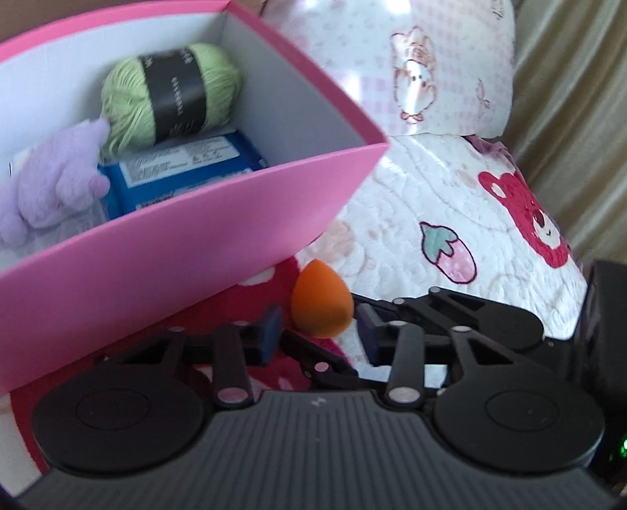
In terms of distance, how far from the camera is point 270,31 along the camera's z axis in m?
0.168

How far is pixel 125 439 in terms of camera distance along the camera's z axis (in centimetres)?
4.0

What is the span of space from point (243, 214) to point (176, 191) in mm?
92

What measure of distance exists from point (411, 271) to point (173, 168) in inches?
8.28

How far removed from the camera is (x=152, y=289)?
11.4 cm

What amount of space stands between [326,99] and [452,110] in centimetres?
34.5

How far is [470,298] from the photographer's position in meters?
0.170

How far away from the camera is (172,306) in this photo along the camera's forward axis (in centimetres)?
14.6

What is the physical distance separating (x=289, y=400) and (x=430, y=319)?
0.125m

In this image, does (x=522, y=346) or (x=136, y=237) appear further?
(x=522, y=346)

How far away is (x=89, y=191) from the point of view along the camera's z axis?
101 mm

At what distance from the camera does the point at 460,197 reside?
340 mm

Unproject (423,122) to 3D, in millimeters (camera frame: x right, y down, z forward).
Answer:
(151, -167, 368)

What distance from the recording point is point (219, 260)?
136 millimetres

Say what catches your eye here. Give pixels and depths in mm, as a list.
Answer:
- pink box (188, 251): 108 mm
- bed (411, 219): 283 mm
- sponge (322, 305): 173 mm

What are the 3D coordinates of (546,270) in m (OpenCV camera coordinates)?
(0.348, 0.043, 0.341)

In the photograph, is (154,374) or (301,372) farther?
(301,372)

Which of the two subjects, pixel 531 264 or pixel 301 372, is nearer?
pixel 301 372
